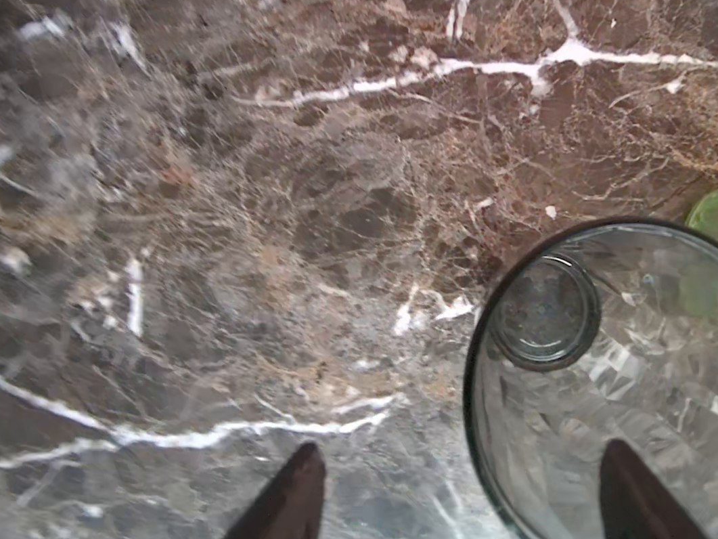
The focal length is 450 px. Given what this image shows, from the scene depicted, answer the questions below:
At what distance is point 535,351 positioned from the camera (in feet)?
0.789

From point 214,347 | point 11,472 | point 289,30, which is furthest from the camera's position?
point 11,472

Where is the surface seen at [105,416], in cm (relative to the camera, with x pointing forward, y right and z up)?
(29.8, -13.2, -7.2)

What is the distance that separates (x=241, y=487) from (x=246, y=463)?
0.012 m

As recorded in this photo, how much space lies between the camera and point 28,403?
0.307 metres

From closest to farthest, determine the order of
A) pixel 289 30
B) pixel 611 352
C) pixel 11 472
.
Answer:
1. pixel 611 352
2. pixel 289 30
3. pixel 11 472

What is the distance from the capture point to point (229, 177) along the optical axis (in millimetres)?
274

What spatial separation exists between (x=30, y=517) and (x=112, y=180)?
176 millimetres

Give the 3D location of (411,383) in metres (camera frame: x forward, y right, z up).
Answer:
(0.257, 0.031, -0.057)

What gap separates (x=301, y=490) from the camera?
0.300 ft

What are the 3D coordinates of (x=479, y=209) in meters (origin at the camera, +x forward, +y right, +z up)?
(0.242, 0.067, 0.031)

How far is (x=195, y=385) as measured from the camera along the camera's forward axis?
285mm

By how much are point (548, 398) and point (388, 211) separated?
0.129m

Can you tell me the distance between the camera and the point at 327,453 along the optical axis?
0.887 ft

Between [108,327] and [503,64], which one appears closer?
[503,64]

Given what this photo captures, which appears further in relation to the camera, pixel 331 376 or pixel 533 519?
pixel 331 376

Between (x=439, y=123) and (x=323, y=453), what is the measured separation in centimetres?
18.0

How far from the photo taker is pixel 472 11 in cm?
23.6

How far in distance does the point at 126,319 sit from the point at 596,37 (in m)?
0.300

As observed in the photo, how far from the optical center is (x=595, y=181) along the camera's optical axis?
0.226 metres

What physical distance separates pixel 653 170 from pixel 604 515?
7.64 inches

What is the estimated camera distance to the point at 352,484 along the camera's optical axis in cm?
26.8

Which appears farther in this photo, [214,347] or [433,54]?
[214,347]
